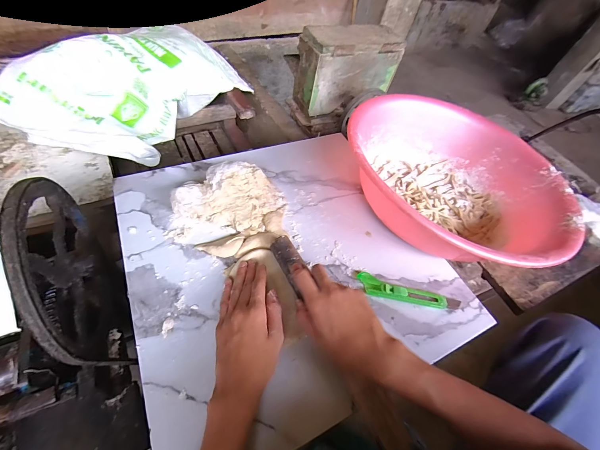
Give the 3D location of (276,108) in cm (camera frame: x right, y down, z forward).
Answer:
(-9.0, -44.9, 106.7)

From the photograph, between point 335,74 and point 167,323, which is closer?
point 167,323

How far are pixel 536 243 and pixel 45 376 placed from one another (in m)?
0.74

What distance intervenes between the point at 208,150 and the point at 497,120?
40.95 inches

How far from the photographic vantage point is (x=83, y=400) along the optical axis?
47.0 centimetres

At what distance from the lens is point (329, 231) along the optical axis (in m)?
0.49

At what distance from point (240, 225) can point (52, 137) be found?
63.6cm

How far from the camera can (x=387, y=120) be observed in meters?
0.60

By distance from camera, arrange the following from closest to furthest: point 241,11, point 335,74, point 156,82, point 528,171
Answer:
1. point 528,171
2. point 156,82
3. point 335,74
4. point 241,11

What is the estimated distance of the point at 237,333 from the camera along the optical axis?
330mm

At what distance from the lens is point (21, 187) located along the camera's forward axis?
1.038 feet

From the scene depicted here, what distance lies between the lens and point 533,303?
48.5cm

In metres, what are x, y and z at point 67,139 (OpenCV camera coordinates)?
(-0.608, -0.223, 0.721)

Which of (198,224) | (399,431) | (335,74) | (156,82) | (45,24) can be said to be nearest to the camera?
(399,431)

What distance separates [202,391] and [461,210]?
556mm

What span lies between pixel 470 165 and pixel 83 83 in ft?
3.40

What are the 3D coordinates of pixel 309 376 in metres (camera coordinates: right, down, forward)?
(0.012, 0.194, 0.354)

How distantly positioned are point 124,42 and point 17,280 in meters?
0.83

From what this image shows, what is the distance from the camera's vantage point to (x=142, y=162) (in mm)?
775

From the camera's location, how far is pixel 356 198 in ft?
1.79

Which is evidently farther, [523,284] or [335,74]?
[335,74]

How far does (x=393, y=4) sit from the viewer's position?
1507 mm

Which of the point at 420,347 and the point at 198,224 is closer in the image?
the point at 420,347
